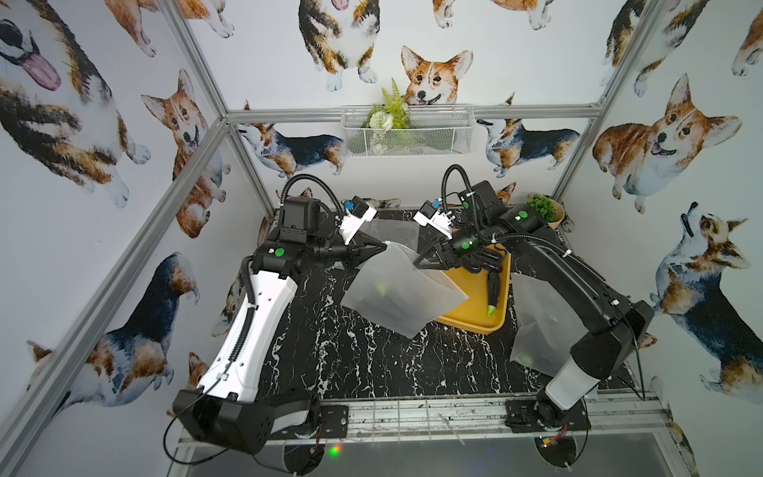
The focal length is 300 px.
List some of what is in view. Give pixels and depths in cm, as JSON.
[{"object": "artificial fern and flower", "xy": [393, 113], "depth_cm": 83.3}, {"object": "aluminium frame post", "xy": [88, 319], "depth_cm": 49.8}]
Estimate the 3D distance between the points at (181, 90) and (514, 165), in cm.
107.7
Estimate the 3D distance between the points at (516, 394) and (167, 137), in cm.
111.4
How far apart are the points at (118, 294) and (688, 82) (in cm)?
129.2
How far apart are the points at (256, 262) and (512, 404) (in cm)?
72.0
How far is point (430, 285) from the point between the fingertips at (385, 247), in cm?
13.0
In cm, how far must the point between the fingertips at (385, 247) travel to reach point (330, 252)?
13.5
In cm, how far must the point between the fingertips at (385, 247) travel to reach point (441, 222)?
13.8
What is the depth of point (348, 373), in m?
0.83
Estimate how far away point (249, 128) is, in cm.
99.2
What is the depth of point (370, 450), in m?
0.75
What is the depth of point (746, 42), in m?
0.58
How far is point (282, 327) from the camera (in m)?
0.92
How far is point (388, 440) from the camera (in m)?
0.74
